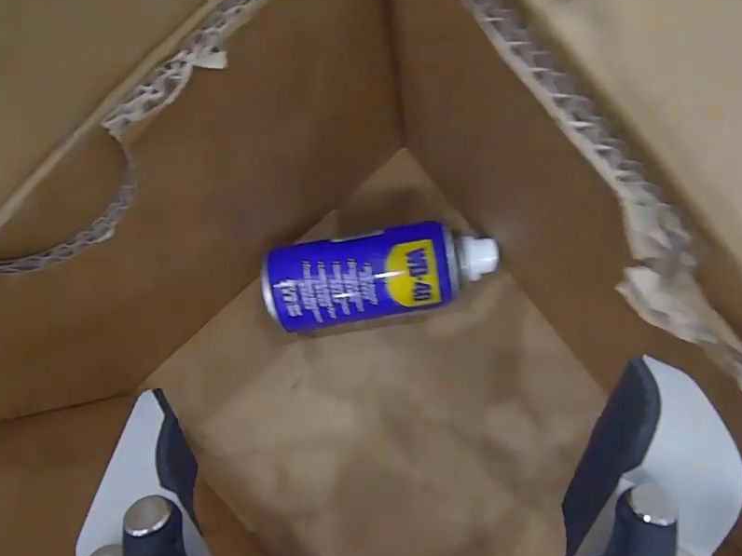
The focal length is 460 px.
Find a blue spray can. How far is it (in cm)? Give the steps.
Location: (401, 270)
Opposite edges: (262, 294), (497, 253)
Size in the image = √((497 - 262)² + (294 - 253)²) = 239 px
Physical size ≈ 11.7 cm
Distance from the camera = focal length × physical size / size in the image = 460 × 11.7 / 239 = 22.5 cm
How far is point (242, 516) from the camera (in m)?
0.276
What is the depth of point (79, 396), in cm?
22.9
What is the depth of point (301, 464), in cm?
27.1
